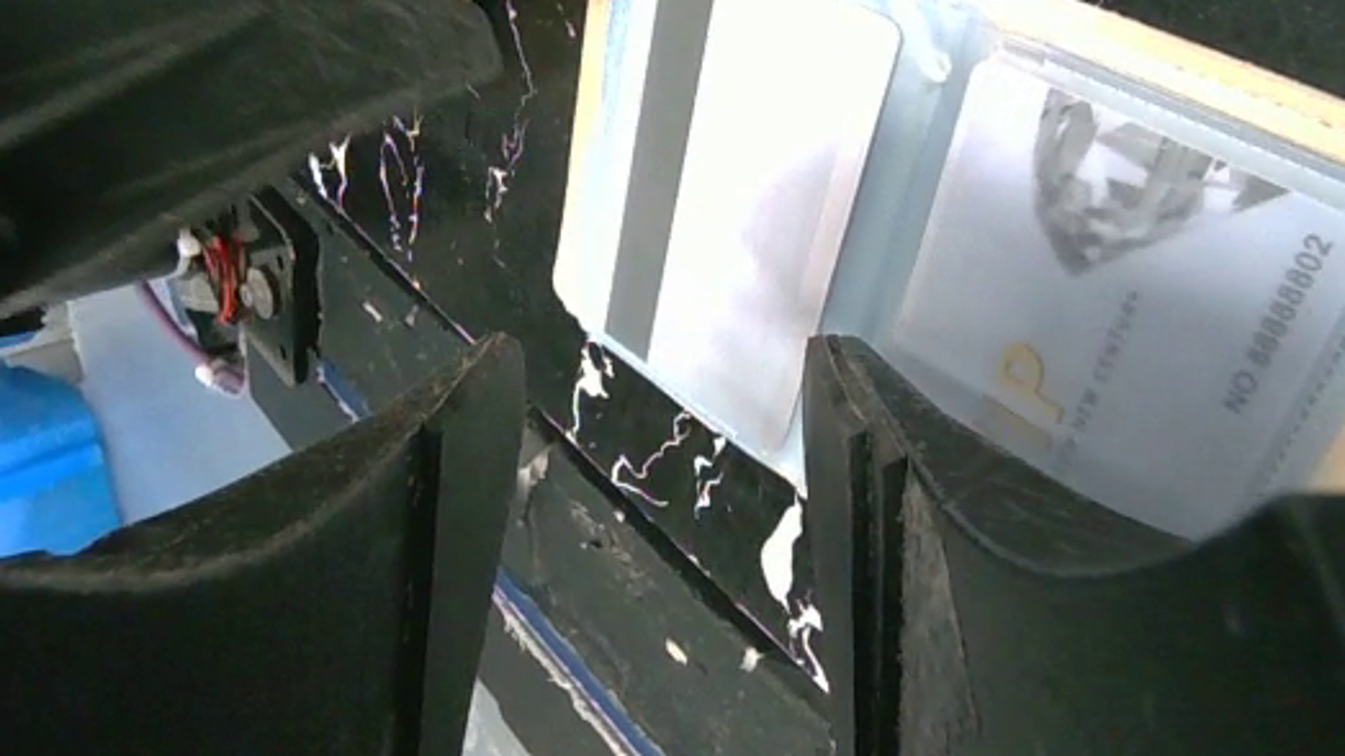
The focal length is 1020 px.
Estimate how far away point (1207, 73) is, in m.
0.12
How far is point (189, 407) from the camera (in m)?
0.52
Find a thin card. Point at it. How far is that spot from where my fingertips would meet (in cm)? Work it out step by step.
Where the fingertips would meet: at (661, 352), depth ≈ 14.9 cm
Thin card: at (1158, 304), depth ≈ 12.8 cm
Forward = object depth − fingertip depth = 12.8 − 14.9 = -2.1 cm
Right of the fingertips ≈ 6.4 cm
Down from the fingertips ≈ -0.8 cm
Straight-line distance = √(forward² + right² + down²) = √((-2.1)² + 6.4² + (-0.8)²) = 6.8 cm
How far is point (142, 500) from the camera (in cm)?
65.0
